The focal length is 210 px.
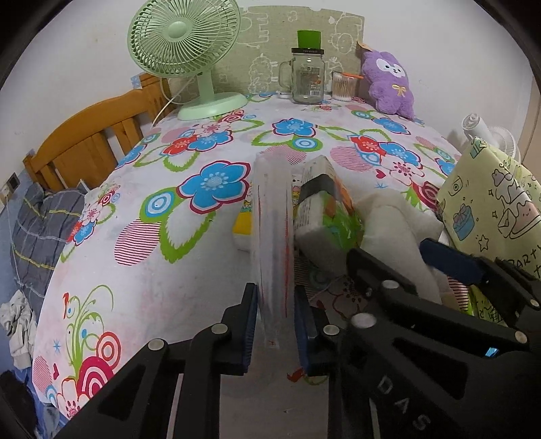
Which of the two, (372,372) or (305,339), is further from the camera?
(305,339)

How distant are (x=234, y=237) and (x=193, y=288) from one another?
49mm

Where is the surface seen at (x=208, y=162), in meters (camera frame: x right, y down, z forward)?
(-0.082, -0.094, 0.247)

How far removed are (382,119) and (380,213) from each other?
0.383m

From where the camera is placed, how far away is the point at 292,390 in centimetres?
9.6

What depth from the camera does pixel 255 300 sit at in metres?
0.098

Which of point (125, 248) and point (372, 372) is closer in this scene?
point (372, 372)

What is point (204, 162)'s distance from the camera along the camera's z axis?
249mm

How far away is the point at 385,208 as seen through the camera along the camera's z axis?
0.392ft

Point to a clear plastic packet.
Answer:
[273, 236]

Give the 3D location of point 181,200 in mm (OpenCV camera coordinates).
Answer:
(-96, -37, 202)

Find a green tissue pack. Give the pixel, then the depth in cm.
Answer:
[338, 223], 11.4 cm

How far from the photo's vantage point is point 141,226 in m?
0.183

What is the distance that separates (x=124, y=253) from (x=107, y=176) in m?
0.722

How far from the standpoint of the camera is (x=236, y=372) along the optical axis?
0.063 metres

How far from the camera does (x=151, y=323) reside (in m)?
0.123

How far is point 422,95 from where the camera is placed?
437mm

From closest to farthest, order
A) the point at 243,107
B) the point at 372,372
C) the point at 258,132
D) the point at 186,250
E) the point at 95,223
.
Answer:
the point at 372,372 → the point at 186,250 → the point at 95,223 → the point at 258,132 → the point at 243,107

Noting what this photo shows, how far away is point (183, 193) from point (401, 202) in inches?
8.13
